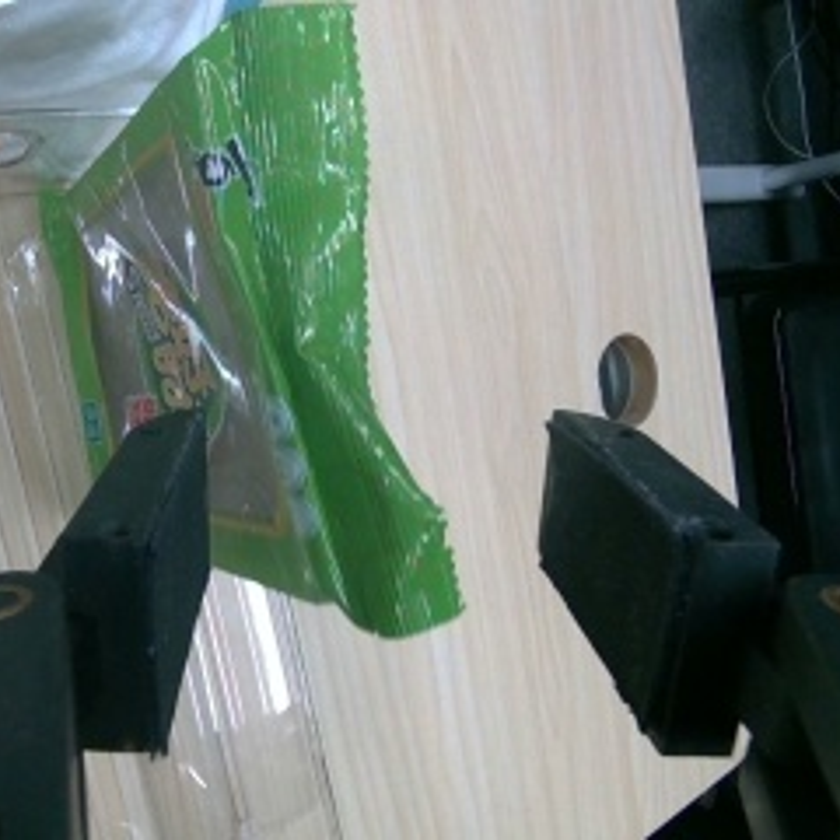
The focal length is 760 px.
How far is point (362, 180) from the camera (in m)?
0.140
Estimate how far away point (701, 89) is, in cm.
139.0
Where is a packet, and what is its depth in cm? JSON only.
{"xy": [204, 225], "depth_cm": 14.3}
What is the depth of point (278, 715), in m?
0.299
